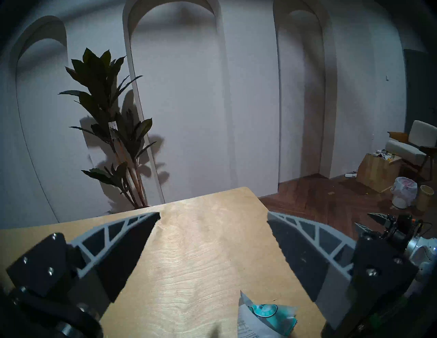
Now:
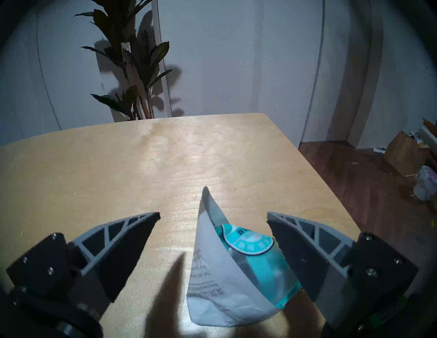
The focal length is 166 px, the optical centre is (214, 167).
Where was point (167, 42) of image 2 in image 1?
[150, 119]
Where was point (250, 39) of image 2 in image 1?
[220, 106]
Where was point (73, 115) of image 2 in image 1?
[61, 187]
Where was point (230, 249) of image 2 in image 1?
[258, 317]
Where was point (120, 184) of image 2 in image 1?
[157, 279]
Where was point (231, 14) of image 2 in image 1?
[201, 86]
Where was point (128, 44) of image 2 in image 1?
[114, 122]
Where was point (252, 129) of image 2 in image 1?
[242, 207]
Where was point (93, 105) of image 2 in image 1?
[80, 176]
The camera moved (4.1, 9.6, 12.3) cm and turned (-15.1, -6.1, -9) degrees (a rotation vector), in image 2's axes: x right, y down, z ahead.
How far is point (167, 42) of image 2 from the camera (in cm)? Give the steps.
Same point in image 1: (150, 119)
Lens distortion: too large to triangulate
Estimated depth ≈ 102.9 cm
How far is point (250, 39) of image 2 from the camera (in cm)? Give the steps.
Same point in image 1: (220, 106)
Lens distortion: too large to triangulate
Estimated depth ≈ 126.2 cm
